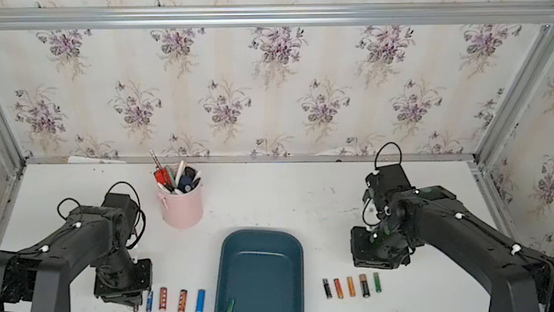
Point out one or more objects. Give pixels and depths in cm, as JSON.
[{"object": "teal plastic storage box", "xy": [266, 279], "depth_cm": 100.0}]
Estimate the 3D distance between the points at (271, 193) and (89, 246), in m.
0.579
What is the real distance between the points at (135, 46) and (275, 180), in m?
0.465
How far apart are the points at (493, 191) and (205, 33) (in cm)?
81.1
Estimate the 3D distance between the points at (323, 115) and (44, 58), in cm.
64.4
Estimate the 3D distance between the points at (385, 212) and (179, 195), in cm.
43.7
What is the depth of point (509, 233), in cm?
114.2
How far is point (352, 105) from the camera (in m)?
1.165
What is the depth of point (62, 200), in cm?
73.3
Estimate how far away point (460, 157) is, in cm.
127.4
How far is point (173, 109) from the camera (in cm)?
115.8
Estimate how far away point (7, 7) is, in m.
0.958
